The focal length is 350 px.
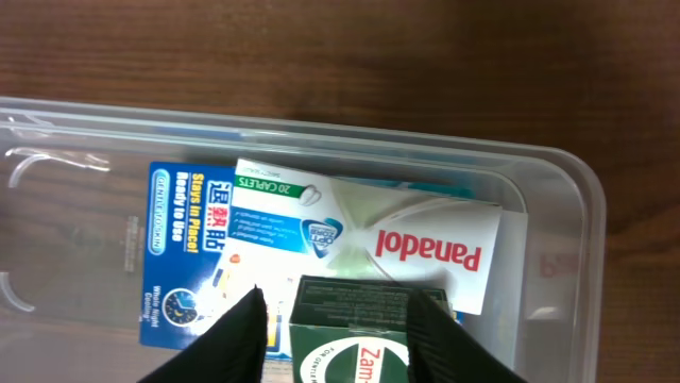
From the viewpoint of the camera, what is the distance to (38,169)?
0.217 m

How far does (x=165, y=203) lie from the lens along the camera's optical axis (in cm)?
17.5

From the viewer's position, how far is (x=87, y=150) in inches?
8.49

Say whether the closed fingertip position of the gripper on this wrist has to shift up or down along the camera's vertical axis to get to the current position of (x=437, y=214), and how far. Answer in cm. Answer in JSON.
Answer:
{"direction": "up", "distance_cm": 2.5}

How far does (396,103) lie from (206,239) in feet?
0.438

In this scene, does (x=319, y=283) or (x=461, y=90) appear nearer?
(x=319, y=283)

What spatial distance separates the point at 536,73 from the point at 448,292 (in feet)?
0.487

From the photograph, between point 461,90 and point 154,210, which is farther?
point 461,90

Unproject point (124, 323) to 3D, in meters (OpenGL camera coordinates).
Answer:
(-0.133, -0.084, -0.215)

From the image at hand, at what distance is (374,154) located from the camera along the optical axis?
0.211 metres

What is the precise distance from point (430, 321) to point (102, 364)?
0.234m

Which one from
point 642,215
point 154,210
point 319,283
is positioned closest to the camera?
point 319,283

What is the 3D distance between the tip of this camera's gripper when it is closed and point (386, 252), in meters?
0.057

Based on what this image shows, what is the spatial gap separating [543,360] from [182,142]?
258 mm

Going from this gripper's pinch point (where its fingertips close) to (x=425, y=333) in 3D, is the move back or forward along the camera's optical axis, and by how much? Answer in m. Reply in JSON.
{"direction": "back", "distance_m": 0.019}

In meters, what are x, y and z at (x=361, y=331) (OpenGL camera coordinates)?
(0.009, -0.051, -0.125)

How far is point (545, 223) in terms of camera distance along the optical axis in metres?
0.208

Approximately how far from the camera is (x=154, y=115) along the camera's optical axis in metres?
0.215

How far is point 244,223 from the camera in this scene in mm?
150

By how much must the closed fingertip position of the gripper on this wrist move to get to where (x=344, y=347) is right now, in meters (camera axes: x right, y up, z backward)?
(0.003, -0.023, -0.032)

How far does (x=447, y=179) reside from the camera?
20.9cm

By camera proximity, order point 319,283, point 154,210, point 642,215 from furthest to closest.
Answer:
point 642,215 → point 154,210 → point 319,283

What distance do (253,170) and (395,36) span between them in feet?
0.417

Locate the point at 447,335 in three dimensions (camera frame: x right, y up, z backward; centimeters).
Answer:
(2.2, -2.9, -6.8)

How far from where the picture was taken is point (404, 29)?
0.210m

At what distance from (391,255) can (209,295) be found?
0.316 ft

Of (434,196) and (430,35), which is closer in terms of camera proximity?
(434,196)
